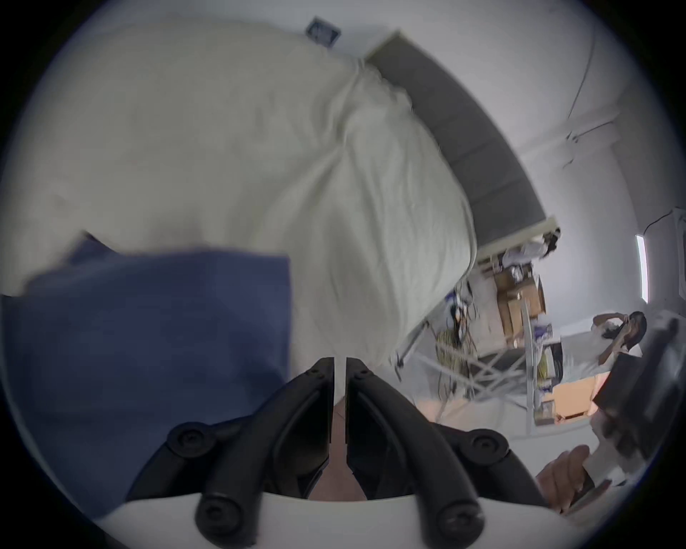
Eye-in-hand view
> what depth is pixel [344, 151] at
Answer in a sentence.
It's roughly 0.25 m from the lens.
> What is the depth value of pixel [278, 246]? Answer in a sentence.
That's 0.16 m.
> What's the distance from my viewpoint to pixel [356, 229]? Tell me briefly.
Maybe 0.23 m.
